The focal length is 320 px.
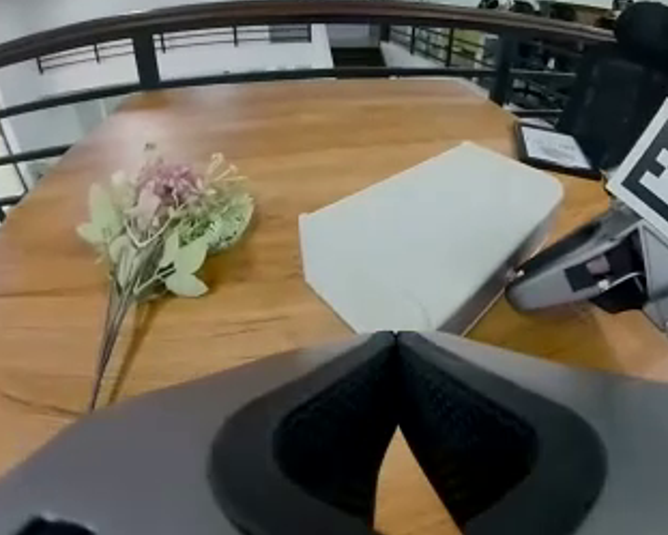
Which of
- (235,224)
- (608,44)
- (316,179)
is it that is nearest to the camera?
(235,224)

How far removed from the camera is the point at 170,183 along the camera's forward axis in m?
0.310

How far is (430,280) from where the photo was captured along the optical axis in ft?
0.744

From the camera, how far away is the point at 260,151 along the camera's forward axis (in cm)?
52.8

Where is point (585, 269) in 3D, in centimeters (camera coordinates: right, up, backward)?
(16.8, -1.1, -18.3)

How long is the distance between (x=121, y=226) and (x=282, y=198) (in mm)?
197

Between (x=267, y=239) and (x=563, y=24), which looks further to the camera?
(x=563, y=24)

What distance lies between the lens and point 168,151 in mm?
534

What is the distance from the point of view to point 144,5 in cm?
435.4

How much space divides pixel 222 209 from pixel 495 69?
3.892ft

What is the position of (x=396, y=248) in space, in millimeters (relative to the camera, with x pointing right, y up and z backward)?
(48, 14, -250)

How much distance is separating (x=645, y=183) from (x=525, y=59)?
139.44 inches

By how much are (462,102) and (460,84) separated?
193mm

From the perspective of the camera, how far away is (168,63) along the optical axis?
512.5 cm

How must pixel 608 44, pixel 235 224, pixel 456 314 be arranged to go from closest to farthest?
pixel 456 314 → pixel 235 224 → pixel 608 44

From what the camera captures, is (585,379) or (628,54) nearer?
(585,379)

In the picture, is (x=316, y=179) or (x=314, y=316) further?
(x=316, y=179)

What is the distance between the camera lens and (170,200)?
0.318 m

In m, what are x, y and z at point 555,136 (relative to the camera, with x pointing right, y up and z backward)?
(0.473, 0.262, -0.548)

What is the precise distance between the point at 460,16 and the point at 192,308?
44.95 inches

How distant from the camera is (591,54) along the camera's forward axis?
0.593 meters

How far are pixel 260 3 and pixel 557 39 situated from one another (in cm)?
116.0

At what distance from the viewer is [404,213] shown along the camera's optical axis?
277 mm
